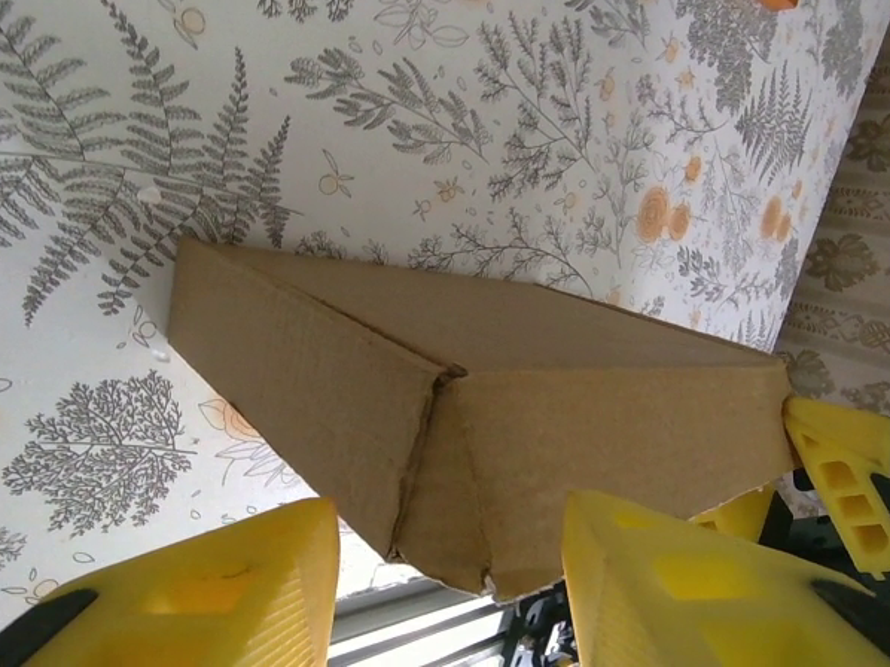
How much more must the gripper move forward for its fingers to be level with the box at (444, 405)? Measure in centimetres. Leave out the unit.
1.6

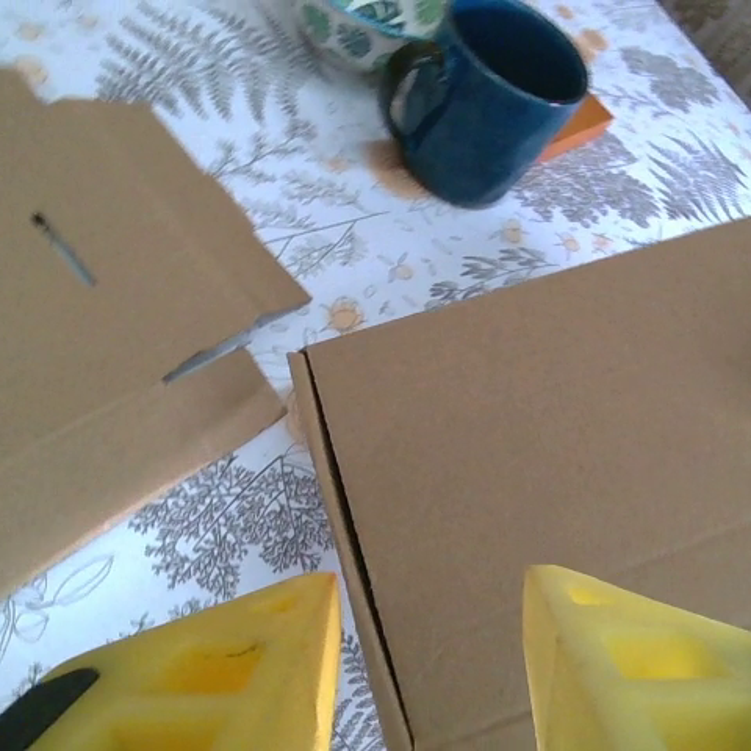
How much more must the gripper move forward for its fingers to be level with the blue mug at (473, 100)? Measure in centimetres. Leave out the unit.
27.2

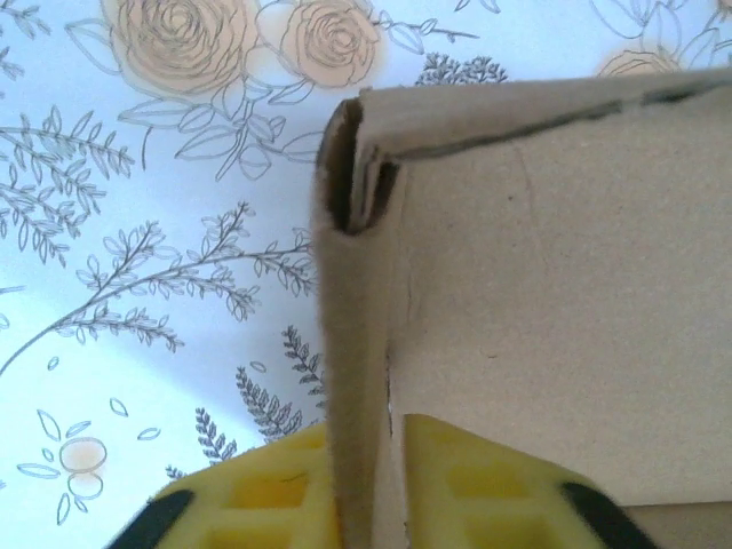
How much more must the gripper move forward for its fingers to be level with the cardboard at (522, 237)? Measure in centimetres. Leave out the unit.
4.0

